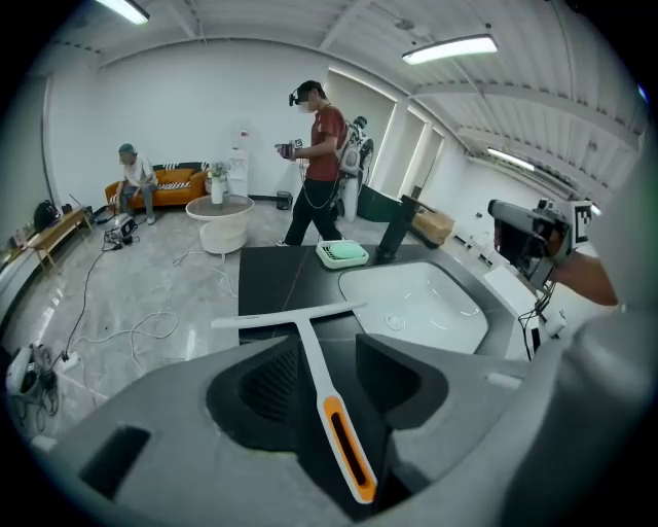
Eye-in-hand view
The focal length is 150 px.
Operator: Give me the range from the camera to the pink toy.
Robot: pink toy not found
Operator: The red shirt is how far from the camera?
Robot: 1.05 m
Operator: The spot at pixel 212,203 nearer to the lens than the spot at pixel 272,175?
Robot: yes
